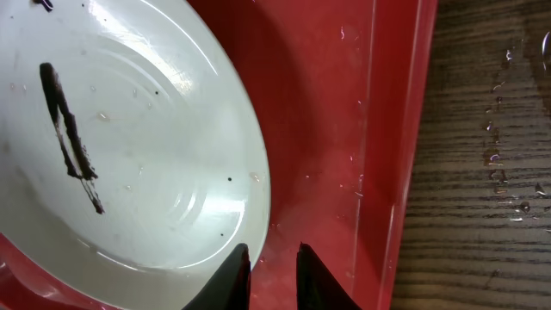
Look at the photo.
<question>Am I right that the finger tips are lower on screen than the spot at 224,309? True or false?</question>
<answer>false</answer>
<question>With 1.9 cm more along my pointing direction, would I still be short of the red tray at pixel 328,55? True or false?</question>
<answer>true</answer>
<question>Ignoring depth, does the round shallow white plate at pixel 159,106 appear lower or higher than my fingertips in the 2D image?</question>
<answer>higher</answer>
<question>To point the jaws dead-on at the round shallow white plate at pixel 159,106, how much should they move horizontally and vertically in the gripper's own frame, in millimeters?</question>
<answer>left: 50 mm, up: 39 mm</answer>
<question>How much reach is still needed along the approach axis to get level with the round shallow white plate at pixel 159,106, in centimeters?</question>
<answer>4.7 cm</answer>
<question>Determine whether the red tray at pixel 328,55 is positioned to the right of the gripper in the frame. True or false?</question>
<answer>true</answer>
